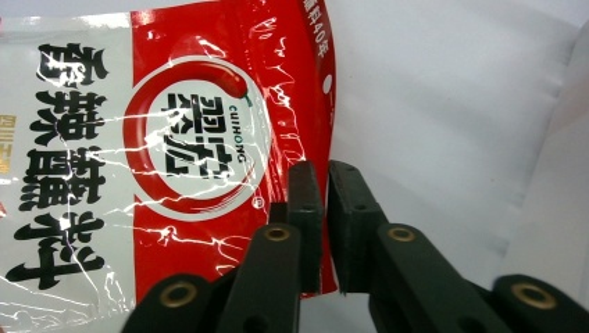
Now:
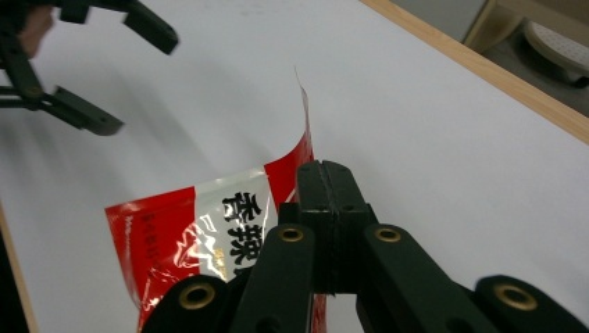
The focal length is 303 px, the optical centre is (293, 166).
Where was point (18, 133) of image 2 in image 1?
out of view
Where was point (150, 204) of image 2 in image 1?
out of view
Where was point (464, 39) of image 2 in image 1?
out of view
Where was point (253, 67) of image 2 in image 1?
out of view
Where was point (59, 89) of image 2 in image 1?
moved
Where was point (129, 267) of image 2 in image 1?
out of view
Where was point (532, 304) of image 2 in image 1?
on the gripper
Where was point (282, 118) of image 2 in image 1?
out of view
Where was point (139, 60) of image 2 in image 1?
out of view
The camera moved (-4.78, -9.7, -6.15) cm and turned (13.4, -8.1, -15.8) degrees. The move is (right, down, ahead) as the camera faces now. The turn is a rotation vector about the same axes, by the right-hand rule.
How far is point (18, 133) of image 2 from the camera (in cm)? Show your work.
In image 1: out of view, so can't triangulate
Estimated depth ≈ 27.0 cm
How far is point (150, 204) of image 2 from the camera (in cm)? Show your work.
In image 1: out of view, so can't triangulate
Estimated depth ≈ 22.5 cm
